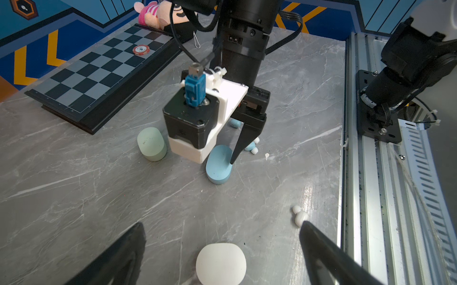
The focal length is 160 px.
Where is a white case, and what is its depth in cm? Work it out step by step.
Position in the image: (221, 263)
Endpoints: (196, 263), (246, 263)
Apparent size = 246 - 196 = 50 px
Actual size: about 5.9 cm
Distance = focal length * actual size / apparent size = 160 * 5.9 / 50 = 18.9 cm
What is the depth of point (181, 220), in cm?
23.3
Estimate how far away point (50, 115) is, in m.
0.34
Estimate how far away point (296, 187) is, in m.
0.26
